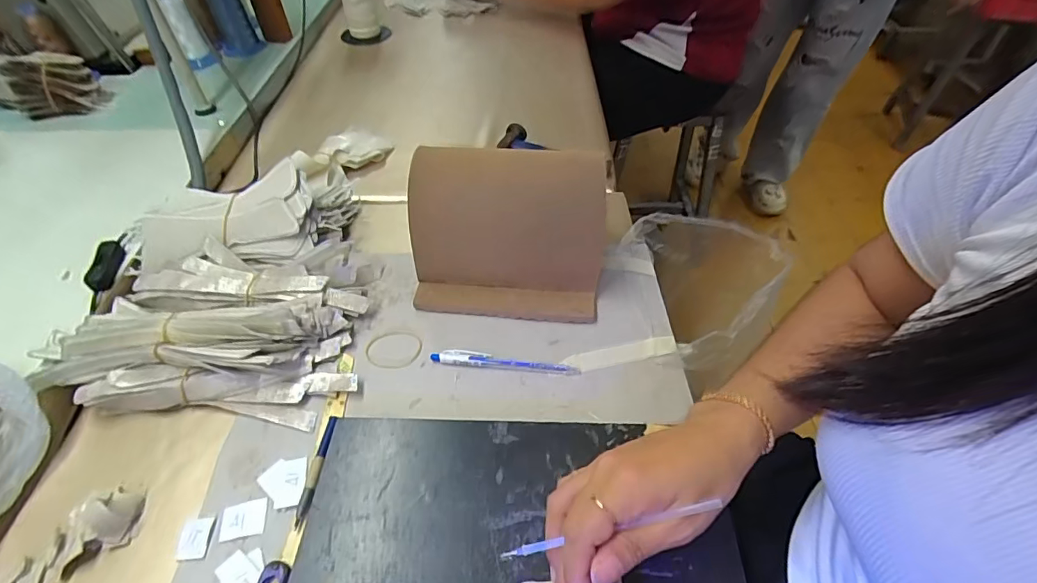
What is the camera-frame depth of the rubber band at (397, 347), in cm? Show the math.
Opposite edges: (364, 350), (422, 350)
Real span across the line of sight: about 5.6 cm
Span in pixels = 422 - 364 = 58 px
Focal length: about 490 px
Distance = focal length * real span / span in pixels = 490 * 5.6 / 58 = 47.3 cm
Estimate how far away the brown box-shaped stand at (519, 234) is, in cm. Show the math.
Opposite edges: (409, 234), (606, 234)
Real span across the line of sight: about 19.5 cm
Span in pixels = 606 - 409 = 197 px
Distance = focal length * real span / span in pixels = 490 * 19.5 / 197 = 48.5 cm
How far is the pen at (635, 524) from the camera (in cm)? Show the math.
Opposite edges: (500, 556), (723, 502)
Real span across the line of sight: about 13.0 cm
Span in pixels = sqrt((723 - 500)^2 + (556 - 502)^2) = 229 px
Distance = focal length * real span / span in pixels = 490 * 13.0 / 229 = 27.8 cm
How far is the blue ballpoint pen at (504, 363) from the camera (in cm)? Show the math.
Opposite edges: (429, 356), (576, 367)
Real span across the line of sight: about 13.8 cm
Span in pixels = sqrt((576 - 429)^2 + (367 - 356)^2) = 147 px
Distance = focal length * real span / span in pixels = 490 * 13.8 / 147 = 46.0 cm
